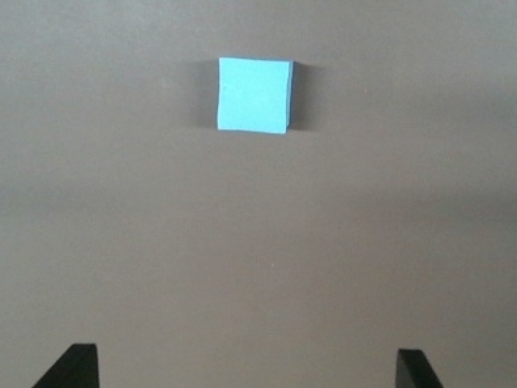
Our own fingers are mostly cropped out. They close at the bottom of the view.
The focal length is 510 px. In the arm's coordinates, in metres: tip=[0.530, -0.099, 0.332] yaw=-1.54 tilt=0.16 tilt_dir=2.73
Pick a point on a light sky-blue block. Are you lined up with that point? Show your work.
Light sky-blue block: pixel (253, 98)
Spot straight below the gripper: (292, 168)
Offset right in the picture ≈ -0.029 m
Offset up in the picture ≈ 0.073 m
Picture right, in the arm's axes = (cos(yaw), sin(yaw)) = (cos(-1.54), sin(-1.54)) = (0.031, -1.000)
Picture up, in the arm's axes = (-sin(yaw), cos(yaw)) = (1.000, 0.031)
Move = offset right × picture right + offset up × picture up = -0.029 × (0.031, -1.000) + 0.073 × (1.000, 0.031) = (0.072, 0.031) m
Target = tip + move = (0.530, -0.099) + (0.072, 0.031) = (0.602, -0.068) m
Distance to move = √(0.072² + 0.031²) = 0.078 m
Lined up (within 0.02 m)? 0.078 ≥ 0.02, so no
